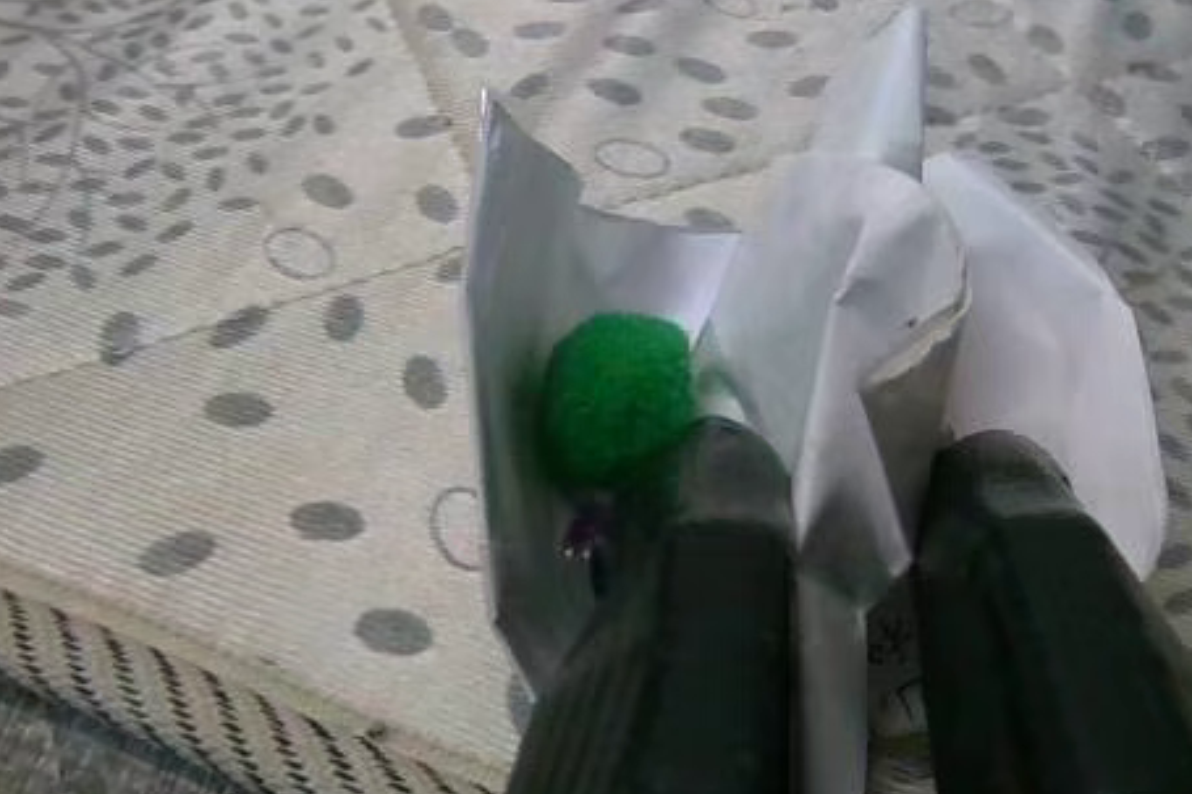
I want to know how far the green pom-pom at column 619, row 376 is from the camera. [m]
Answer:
Roughly 0.107 m.
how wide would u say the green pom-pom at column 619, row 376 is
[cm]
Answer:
That'd be about 1.5 cm.
